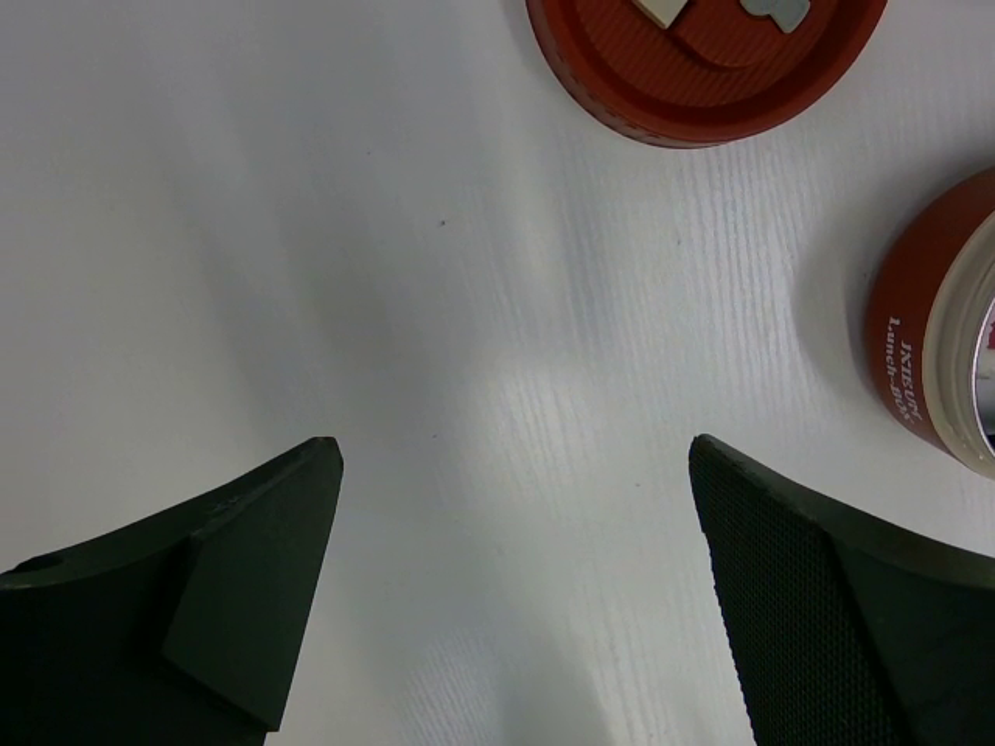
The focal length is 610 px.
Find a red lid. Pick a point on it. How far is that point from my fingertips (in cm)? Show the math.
Where the fingertips would meet: at (509, 452), depth ≈ 14.9 cm
Red lid: at (678, 73), depth ≈ 19.4 cm
Ahead = object depth - fingertip depth = 19.4 - 14.9 = 4.5 cm
Right of the fingertips ≈ 5.5 cm
Down from the fingertips ≈ -11.6 cm
Distance = √(ahead² + right² + down²) = √(4.5² + 5.5² + (-11.6)²) = 13.6 cm
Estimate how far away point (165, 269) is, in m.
0.211
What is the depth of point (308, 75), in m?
0.197
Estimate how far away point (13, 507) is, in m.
0.231
